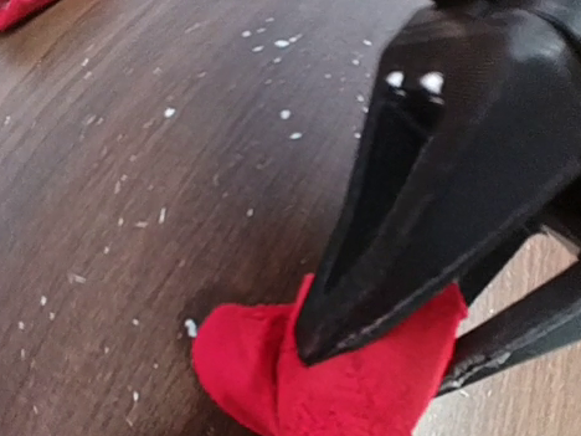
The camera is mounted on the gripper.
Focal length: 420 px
What's the z-distance of pixel <436, 47> from the camera? 6.7 cm
Tell me the distance between pixel <217, 103> and pixel <339, 159>. 4.8 cm
I'd like the distance from the camera to pixel <481, 220>. 5.8 cm
depth from camera for pixel <339, 159> 14.6 cm
For this image, determine the depth of pixel <346, 311>. 7.5 cm
Along the optical axis, what's the offset from pixel <346, 282> to pixel <217, 103>? 6.4 cm
What distance is pixel <411, 309> from the camera at? 7.1 cm
